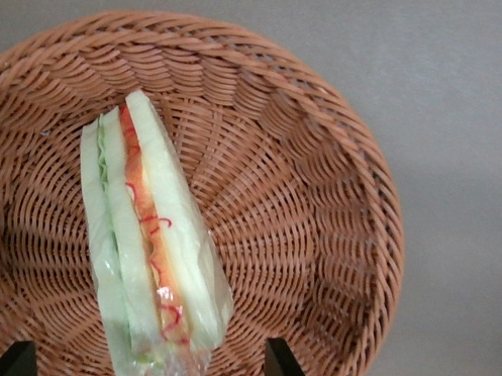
How far must the end effector move forward until its tips are level with the basket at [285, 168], in cm?
=> 10.2 cm
I'm the arm. In my wrist camera, how far is the basket above or below where I'm pointing, in cm?
=> up by 6.9 cm
do i go right to grab the basket? (Y/N)
=> Y
